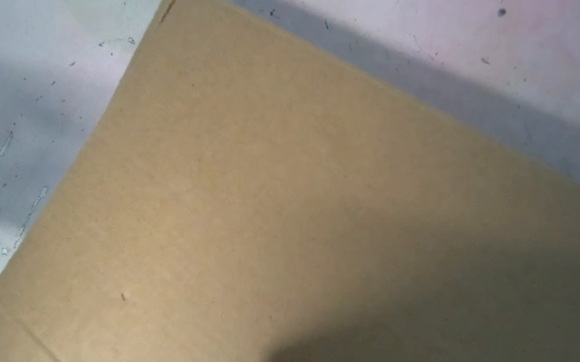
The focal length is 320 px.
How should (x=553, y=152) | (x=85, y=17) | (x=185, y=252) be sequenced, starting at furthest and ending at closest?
1. (x=85, y=17)
2. (x=553, y=152)
3. (x=185, y=252)

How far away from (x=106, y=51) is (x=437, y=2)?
180 mm

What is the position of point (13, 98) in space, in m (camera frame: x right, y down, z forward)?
(-0.181, -0.050, 0.210)

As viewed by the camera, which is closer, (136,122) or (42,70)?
(136,122)

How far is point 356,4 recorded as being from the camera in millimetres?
165

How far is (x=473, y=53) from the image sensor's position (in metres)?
0.149

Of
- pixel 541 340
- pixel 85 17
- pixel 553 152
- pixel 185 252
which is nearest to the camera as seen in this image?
pixel 541 340

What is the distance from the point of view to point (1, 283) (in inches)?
4.73

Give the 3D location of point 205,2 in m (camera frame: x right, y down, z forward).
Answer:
(-0.034, -0.065, 0.134)

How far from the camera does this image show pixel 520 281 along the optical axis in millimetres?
90

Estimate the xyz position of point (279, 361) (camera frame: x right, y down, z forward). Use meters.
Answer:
(-0.003, 0.053, 0.096)

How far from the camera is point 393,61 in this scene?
156mm

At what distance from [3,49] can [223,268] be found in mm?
231

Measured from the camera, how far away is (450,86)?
0.149m

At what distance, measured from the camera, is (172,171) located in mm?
119

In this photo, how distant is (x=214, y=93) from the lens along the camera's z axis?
0.406ft

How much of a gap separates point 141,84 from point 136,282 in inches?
2.85

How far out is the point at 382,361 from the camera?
0.091 m

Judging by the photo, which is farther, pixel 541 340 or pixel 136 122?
pixel 136 122

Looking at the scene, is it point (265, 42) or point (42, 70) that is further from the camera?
point (42, 70)

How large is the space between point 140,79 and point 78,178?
0.144 ft

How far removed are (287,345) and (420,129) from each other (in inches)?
3.00
